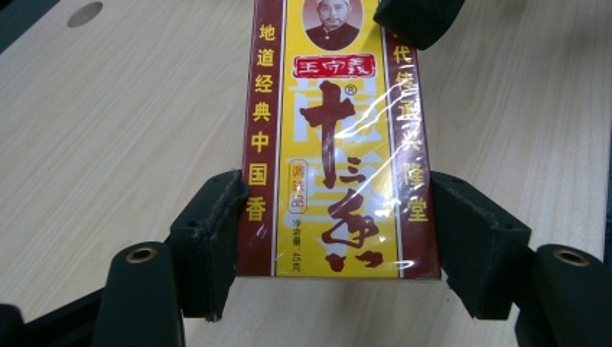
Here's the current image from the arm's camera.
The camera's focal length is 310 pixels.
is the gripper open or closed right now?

it's partly open, with its fingers on either side of the box.

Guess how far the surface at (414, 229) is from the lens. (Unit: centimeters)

About 8.2 cm

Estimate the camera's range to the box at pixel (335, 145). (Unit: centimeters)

About 8.9 cm

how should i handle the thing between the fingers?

grip its sides gently, don't crush it

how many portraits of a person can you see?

just one

